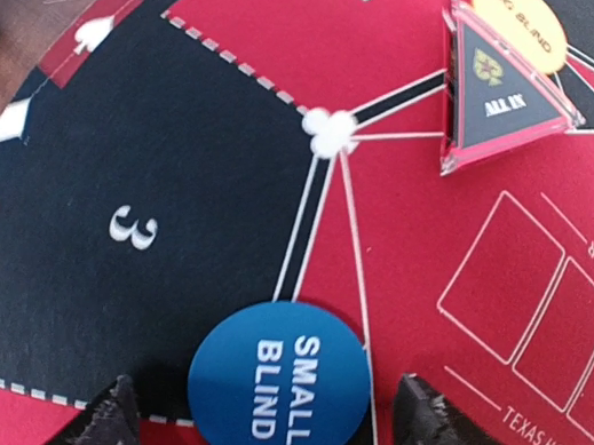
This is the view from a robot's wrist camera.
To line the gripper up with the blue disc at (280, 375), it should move 0.3 cm to the right and 0.6 cm up.
